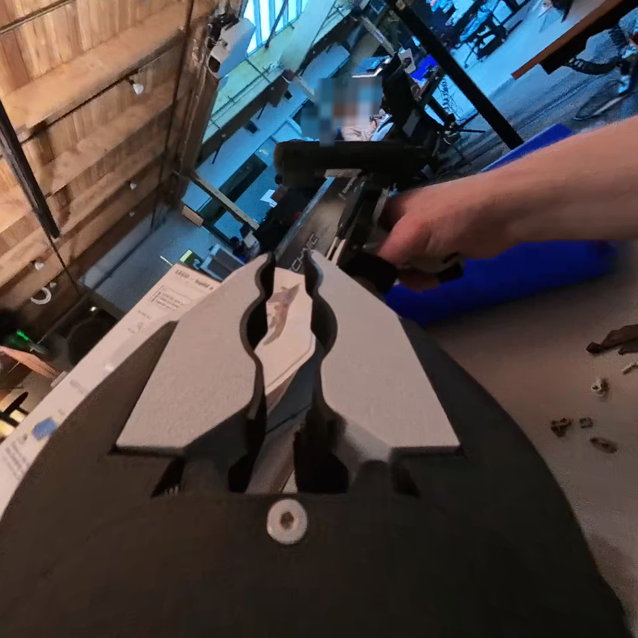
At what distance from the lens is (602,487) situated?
28.3cm

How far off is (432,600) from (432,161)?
334.8 centimetres

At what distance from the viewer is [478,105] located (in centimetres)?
131.0

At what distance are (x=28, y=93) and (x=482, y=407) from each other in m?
4.30

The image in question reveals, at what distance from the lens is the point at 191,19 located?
3708 millimetres

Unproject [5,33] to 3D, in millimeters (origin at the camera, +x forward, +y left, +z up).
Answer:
(2200, 2463, 2237)

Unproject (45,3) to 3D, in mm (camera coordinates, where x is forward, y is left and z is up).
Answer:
(2289, 2228, 2564)

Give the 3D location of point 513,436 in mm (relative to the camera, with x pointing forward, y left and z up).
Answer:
(71, -37, -22)

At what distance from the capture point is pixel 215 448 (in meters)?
0.07

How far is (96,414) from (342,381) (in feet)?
0.17

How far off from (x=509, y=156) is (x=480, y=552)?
1.924 ft

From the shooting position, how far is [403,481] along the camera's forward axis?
6.5 centimetres

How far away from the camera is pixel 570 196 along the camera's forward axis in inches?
8.98

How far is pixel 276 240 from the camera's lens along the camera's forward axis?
3660 mm

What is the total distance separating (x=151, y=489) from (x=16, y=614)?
2.0 cm

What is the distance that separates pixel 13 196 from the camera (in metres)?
3.45

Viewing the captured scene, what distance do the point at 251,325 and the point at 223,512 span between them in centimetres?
5.3

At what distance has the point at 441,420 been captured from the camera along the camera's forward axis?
0.237ft
